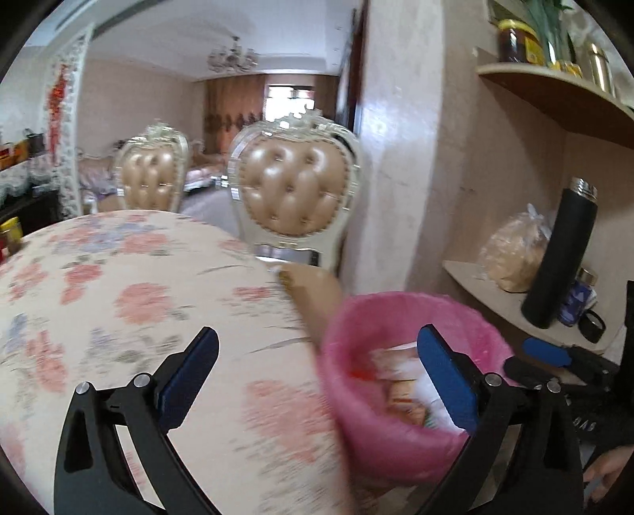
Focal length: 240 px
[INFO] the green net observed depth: Not in view.
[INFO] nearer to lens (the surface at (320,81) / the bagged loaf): The bagged loaf.
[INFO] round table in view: Yes.
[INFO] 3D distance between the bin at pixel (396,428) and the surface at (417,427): 18 millimeters.
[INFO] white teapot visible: No.
